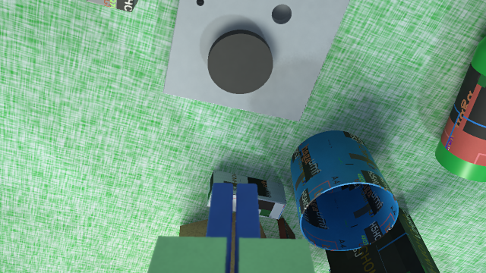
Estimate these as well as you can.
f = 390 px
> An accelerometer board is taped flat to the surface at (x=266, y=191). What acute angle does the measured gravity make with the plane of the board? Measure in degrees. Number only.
0
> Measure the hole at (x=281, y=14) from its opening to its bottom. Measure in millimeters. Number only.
9
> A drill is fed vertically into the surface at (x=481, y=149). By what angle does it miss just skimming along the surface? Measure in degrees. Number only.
60
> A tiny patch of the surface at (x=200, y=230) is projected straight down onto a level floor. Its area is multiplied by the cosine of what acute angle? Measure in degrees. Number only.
90
